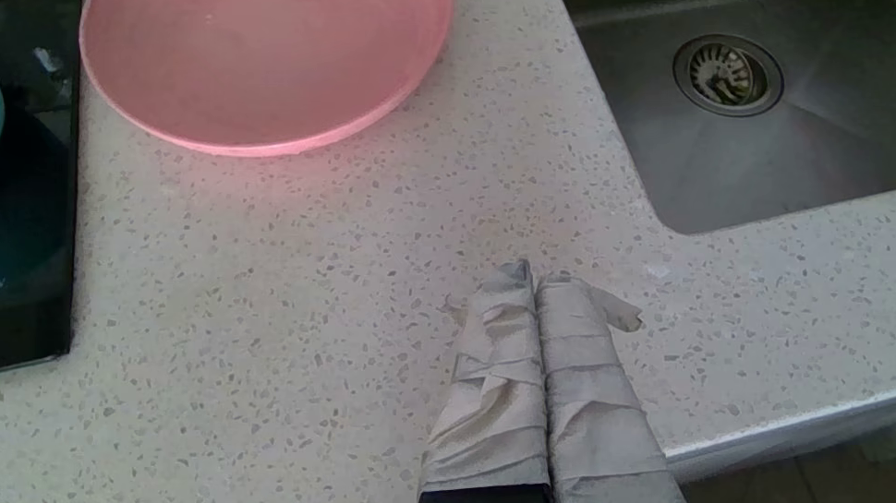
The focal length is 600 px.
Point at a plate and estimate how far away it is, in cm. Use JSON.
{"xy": [266, 56], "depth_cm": 34.2}
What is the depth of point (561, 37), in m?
0.36
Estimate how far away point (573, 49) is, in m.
0.36
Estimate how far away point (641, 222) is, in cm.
31.0
